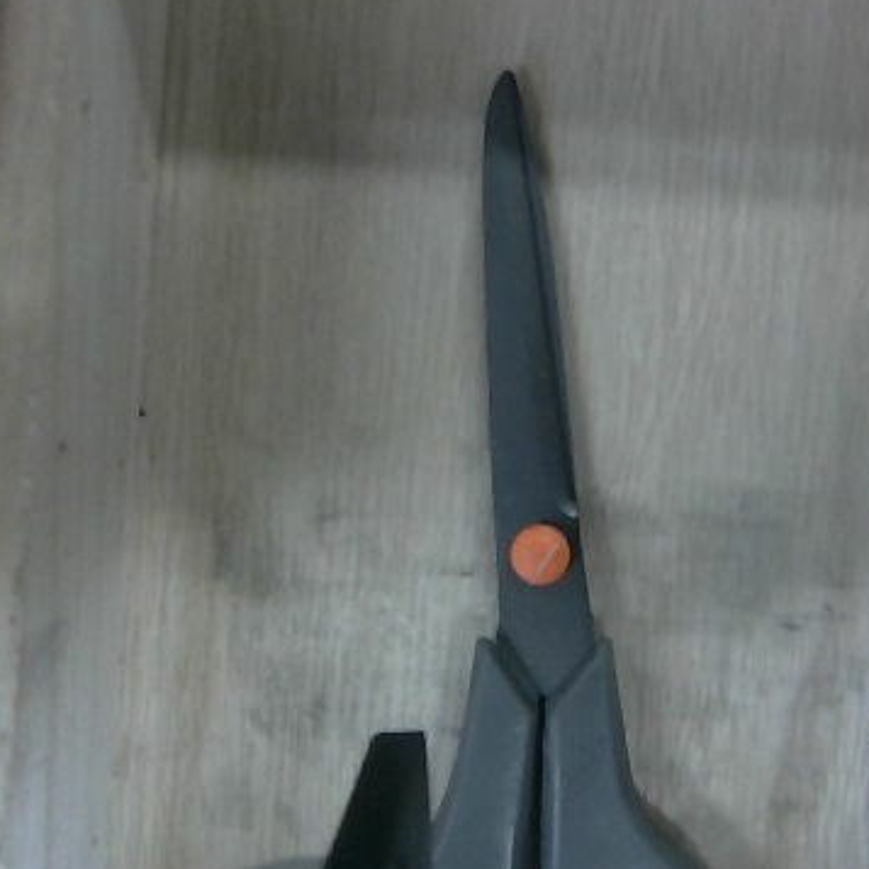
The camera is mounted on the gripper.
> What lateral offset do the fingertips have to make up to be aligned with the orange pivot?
left by 16 mm
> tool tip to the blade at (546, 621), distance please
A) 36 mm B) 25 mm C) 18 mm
A) 36 mm
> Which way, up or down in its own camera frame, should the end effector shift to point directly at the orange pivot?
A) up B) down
A) up
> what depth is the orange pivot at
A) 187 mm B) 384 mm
A) 187 mm
